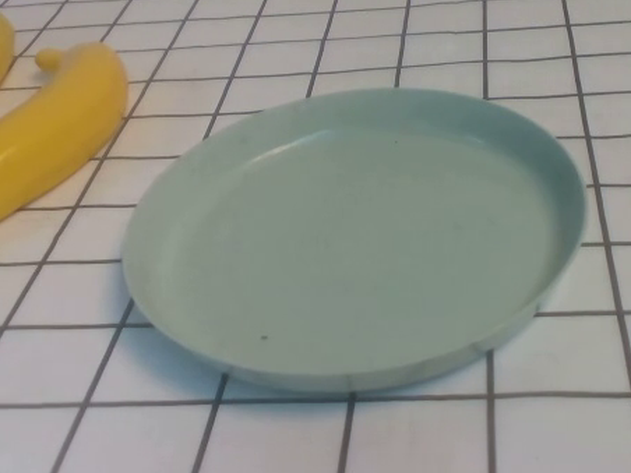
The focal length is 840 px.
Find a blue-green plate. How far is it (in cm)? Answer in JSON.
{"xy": [353, 216], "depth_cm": 37.3}
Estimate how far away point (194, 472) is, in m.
0.285
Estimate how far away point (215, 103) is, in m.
0.467
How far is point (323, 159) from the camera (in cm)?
40.7
